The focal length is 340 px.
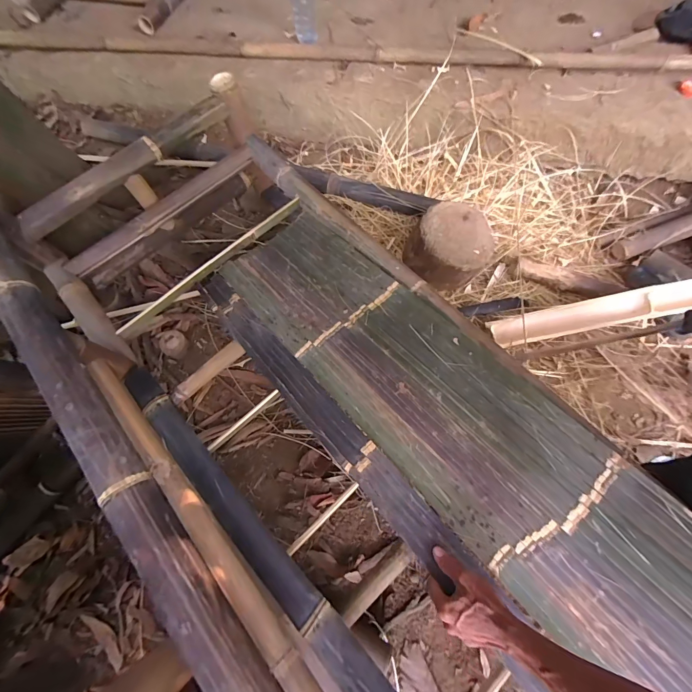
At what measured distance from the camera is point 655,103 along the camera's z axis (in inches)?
46.27

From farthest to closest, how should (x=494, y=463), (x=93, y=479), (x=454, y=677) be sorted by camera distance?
(x=454, y=677) > (x=494, y=463) > (x=93, y=479)

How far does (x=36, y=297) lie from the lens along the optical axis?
59.8 centimetres

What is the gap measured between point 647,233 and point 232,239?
1451mm

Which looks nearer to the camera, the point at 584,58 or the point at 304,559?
the point at 304,559

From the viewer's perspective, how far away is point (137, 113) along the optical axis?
57.01 inches

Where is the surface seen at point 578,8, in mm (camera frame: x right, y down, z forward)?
(958, -1391, 1383)

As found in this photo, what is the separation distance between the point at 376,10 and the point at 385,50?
368mm

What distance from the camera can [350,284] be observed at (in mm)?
795

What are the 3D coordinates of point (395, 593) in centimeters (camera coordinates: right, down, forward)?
(12.9, 65.1, 88.3)

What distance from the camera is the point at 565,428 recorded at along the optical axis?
0.590 metres

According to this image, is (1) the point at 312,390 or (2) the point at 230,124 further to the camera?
(2) the point at 230,124

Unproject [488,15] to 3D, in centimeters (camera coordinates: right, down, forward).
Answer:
(57.5, -133.7, 135.7)

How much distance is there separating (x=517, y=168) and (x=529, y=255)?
0.336 metres

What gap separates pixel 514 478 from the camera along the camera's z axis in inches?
22.26

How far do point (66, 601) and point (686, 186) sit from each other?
2292 mm

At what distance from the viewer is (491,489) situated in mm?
572

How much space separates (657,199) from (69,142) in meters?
2.384

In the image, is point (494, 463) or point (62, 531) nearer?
point (494, 463)

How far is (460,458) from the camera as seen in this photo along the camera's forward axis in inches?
23.59

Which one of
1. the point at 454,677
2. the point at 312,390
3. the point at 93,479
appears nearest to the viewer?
the point at 93,479

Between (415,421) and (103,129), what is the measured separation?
66.11 inches

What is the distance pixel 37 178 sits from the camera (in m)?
0.999
